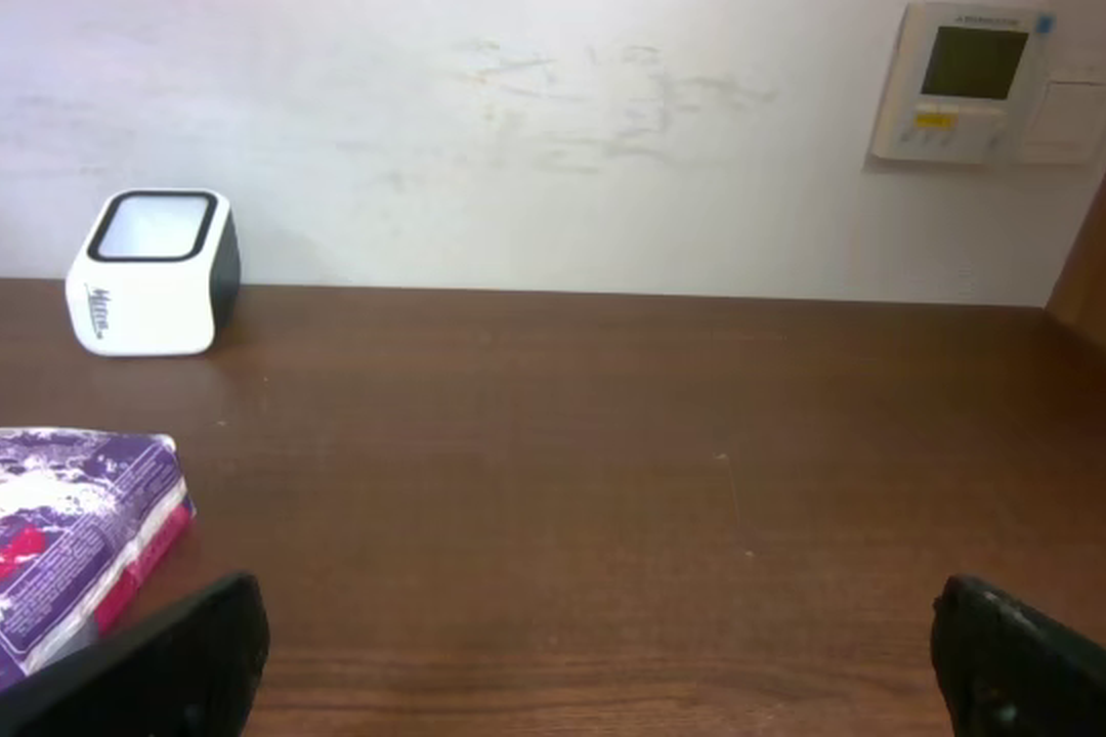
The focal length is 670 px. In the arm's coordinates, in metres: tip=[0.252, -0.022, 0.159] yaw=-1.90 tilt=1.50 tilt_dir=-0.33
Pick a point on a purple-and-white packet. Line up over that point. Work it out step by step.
Purple-and-white packet: at (68, 508)
Going straight down, the gripper lands: below the image
Error right in the image ≈ -0.196 m
Error up in the image ≈ 0.128 m
Image right, in the arm's axes = (cos(yaw), sin(yaw)) = (cos(-1.90), sin(-1.90)) = (-0.323, -0.946)
Image up, in the arm's axes = (-sin(yaw), cos(yaw)) = (0.946, -0.323)
Move = error right × image right + error up × image up = -0.196 × (-0.323, -0.946) + 0.128 × (0.946, -0.323) = (0.184, 0.144) m
New position = tip + move = (0.252, -0.022) + (0.184, 0.144) = (0.436, 0.122) m
Length of the move = √(0.184² + 0.144²) = 0.234 m
Already lined up (within 0.02 m)? 0.234 ≥ 0.02, so no
